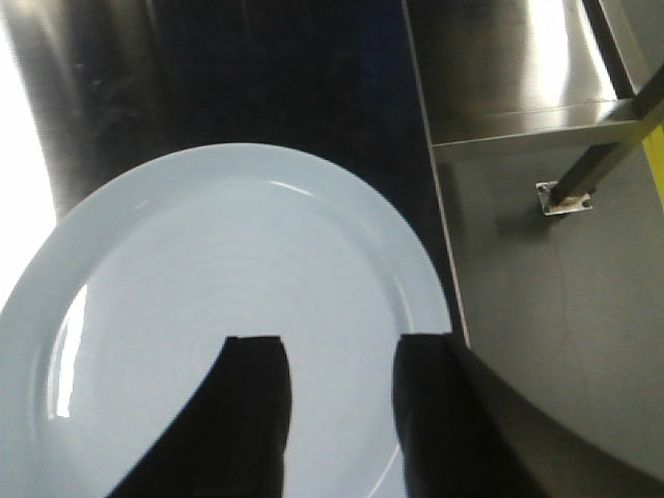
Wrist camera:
**Question:** please estimate depth for the steel leg located at (591, 166)
[mm]
**Answer:** approx. 875 millimeters

**Question:** ok so pixel (581, 91) and pixel (210, 319), which one is further away from the camera in this shot
**Answer:** pixel (581, 91)

**Question:** How much farther than pixel (325, 113) is pixel (642, 174) from the camera, in mm?
**Answer:** approx. 856 millimeters

**Question:** Which of these two is further from the camera: pixel (153, 139), pixel (508, 269)?
**Answer:** pixel (508, 269)

